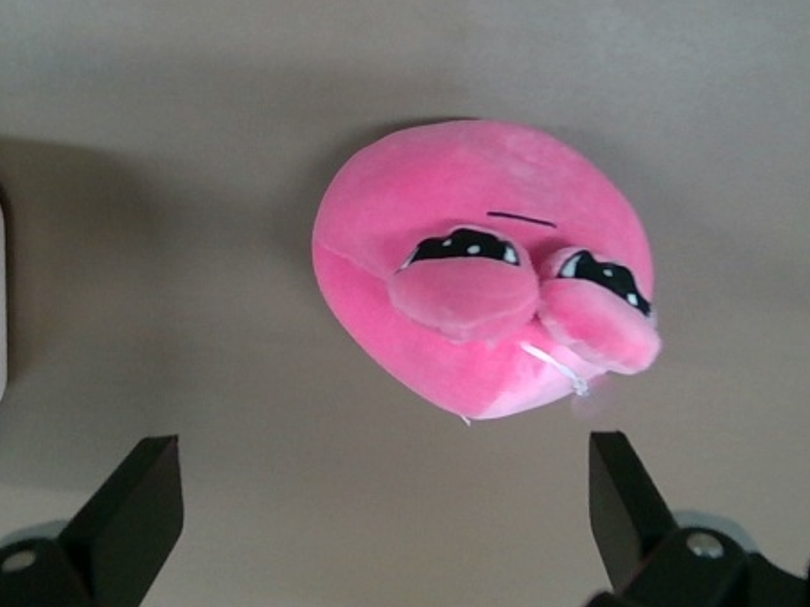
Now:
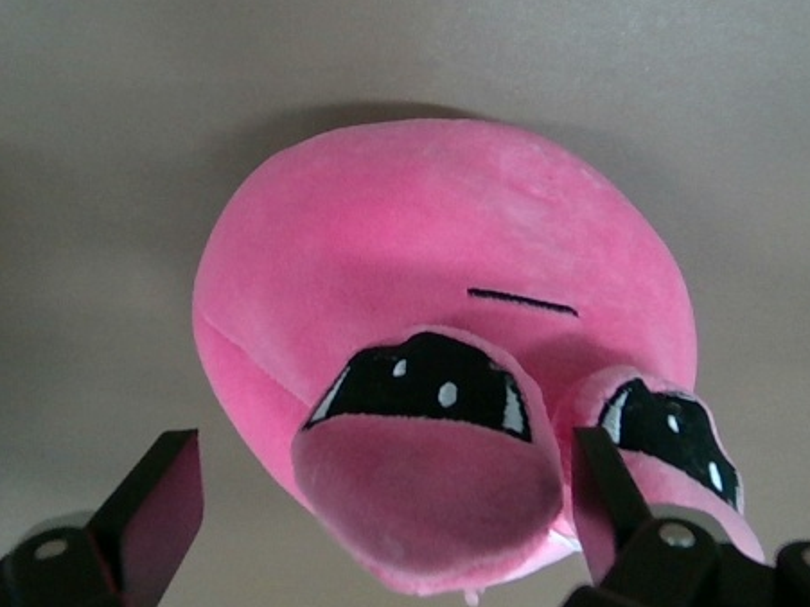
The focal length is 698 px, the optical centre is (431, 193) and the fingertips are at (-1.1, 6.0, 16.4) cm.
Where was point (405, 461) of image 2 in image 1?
[452, 275]
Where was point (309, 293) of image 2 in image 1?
[390, 220]
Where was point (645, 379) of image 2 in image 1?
[593, 253]
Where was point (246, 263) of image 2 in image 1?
[349, 208]
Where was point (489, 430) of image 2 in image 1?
[496, 260]
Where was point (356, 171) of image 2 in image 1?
[415, 150]
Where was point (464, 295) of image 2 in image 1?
[484, 215]
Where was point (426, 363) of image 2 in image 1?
[462, 239]
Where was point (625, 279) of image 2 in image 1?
[590, 211]
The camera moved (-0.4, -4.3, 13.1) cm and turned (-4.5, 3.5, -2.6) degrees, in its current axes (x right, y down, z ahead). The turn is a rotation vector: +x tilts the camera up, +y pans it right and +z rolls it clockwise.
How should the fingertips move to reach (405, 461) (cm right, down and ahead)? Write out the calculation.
Same point in image 1: (452, 275)
Lens distortion: small
With the camera's turn undone = (452, 275) rotated by (4.5, -3.5, 2.6) degrees = (407, 220)
Parallax in y = 220 - 461 = -241 px
Pixels from centre = 220 - 193 = 27 px
Depth = (focal length * move down - pixels from centre * move ahead) / parallax = (698 * (-4.3) - 27 * 13.1) / (-241) = (-3001.4 - 353.7) / (-241) = -3355.1 / (-241) = 13.9 cm
Right of the camera = (x - centre x) * depth / focal length = (405 - 431) * 13.9 / 698 = -0.5 cm
Down from the camera = (y - centre y) * depth / focal length = (461 - 193) * 13.9 / 698 = 5.3 cm
Offset = (right, down, depth) - fingertips = (-0.5, 5.3, 13.9) - (-1.1, 6.0, 16.4) = (0.6, -0.7, -2.5) cm
Is that point where the fingertips would close? yes
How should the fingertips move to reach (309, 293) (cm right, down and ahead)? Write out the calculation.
Same point in image 1: (390, 220)
Lens distortion: small
With the camera's turn undone = (390, 220) rotated by (4.5, -3.5, 2.6) degrees = (347, 162)
Parallax in y = 162 - 293 = -131 px
Pixels from centre = 162 - 193 = -31 px
Depth = (focal length * move down - pixels from centre * move ahead) / parallax = (698 * (-4.3) - (-31) * 13.1) / (-131) = (-3001.4 - (-406.1)) / (-131) = -2595.3 / (-131) = 19.8 cm
Right of the camera = (x - centre x) * depth / focal length = (309 - 431) * 19.8 / 698 = -3.5 cm
Down from the camera = (y - centre y) * depth / focal length = (293 - 193) * 19.8 / 698 = 2.8 cm
Offset = (right, down, depth) - fingertips = (-3.5, 2.8, 19.8) - (-1.1, 6.0, 16.4) = (-2.4, -3.2, 3.4) cm
Is that point where the fingertips would close? no
